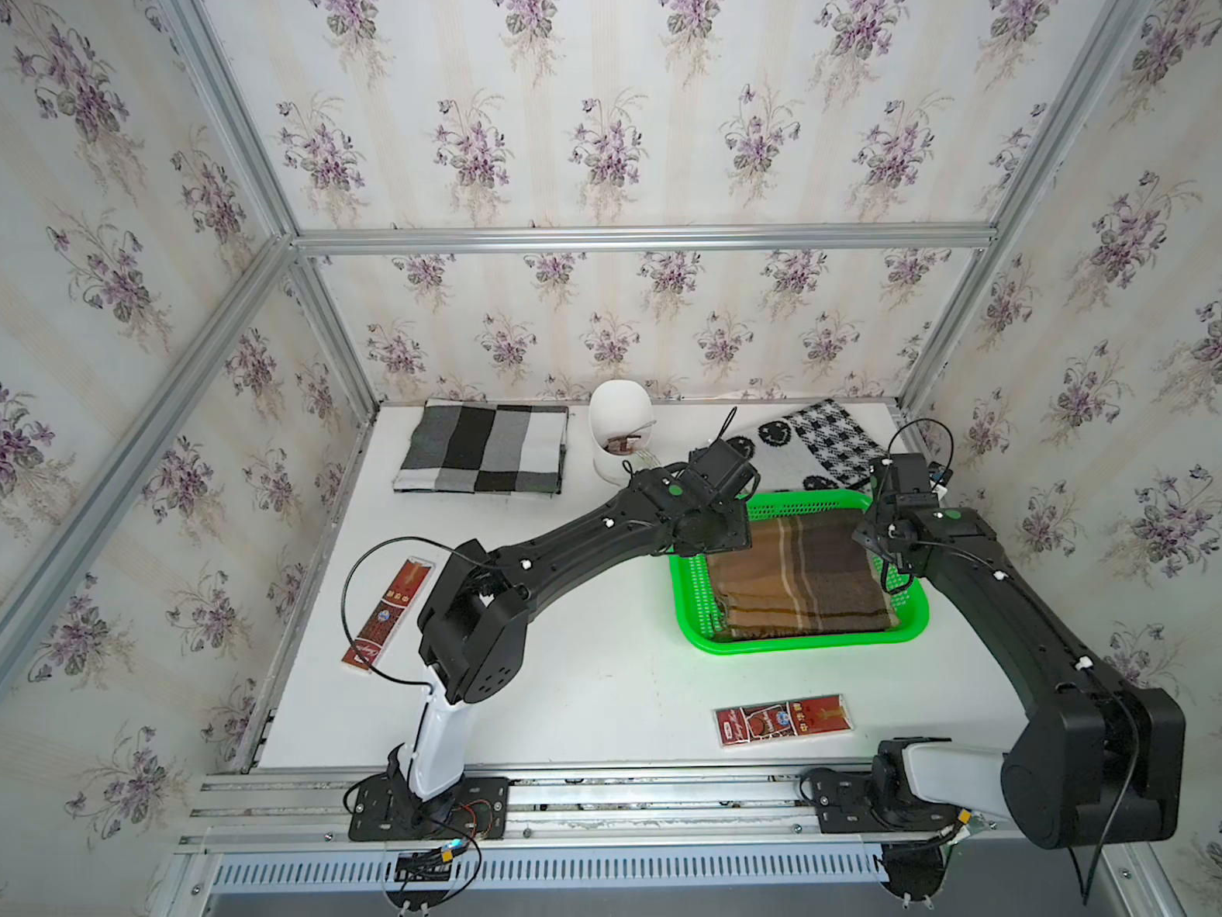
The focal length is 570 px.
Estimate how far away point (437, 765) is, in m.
0.594
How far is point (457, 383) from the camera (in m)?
1.236
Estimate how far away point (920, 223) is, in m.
0.980
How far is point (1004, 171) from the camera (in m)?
0.913
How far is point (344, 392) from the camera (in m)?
1.189
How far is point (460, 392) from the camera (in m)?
1.251
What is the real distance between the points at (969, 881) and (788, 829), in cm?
22.1
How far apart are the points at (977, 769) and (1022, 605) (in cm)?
17.0
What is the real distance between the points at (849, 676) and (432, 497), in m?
0.778
